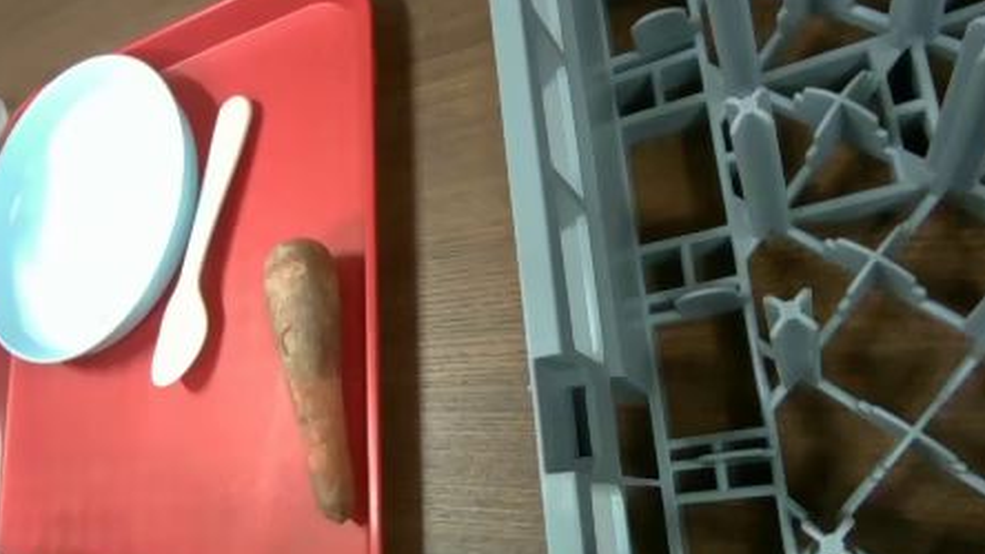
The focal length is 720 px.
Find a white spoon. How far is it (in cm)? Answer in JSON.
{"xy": [185, 320], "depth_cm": 36.9}
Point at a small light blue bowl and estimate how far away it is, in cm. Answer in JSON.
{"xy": [92, 198], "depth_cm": 43.3}
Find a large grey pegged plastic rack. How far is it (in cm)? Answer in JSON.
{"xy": [593, 98], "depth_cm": 25.2}
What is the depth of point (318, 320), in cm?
31.1
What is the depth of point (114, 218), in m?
0.419
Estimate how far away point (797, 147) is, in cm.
25.4
